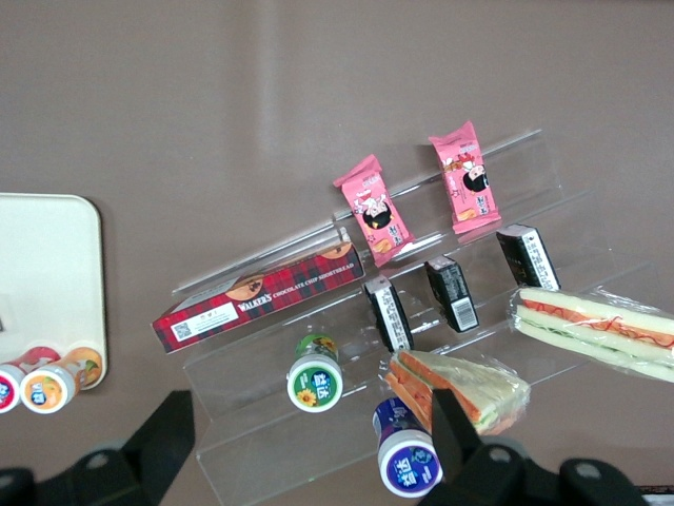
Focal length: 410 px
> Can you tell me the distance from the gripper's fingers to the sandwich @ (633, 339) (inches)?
12.6
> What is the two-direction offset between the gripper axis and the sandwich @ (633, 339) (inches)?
10.2 right and 1.8 down
